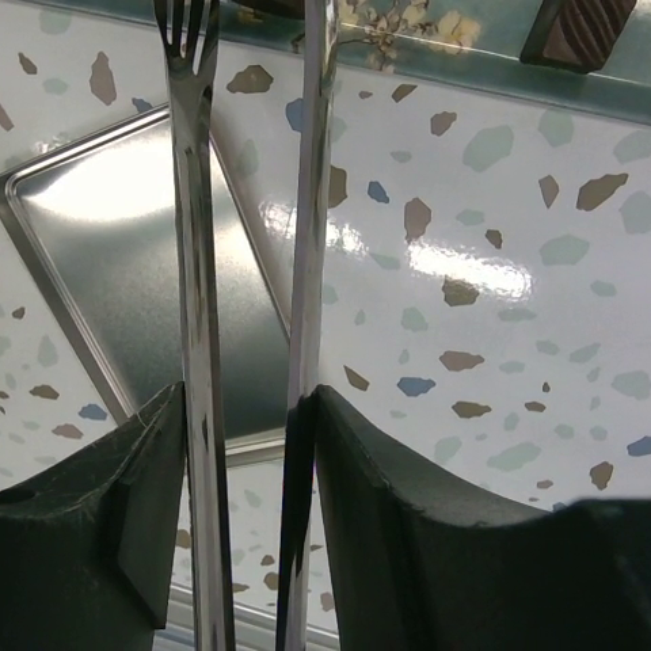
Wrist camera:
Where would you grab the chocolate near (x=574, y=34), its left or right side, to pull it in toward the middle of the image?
left
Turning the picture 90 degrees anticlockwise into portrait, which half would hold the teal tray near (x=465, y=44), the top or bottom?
top
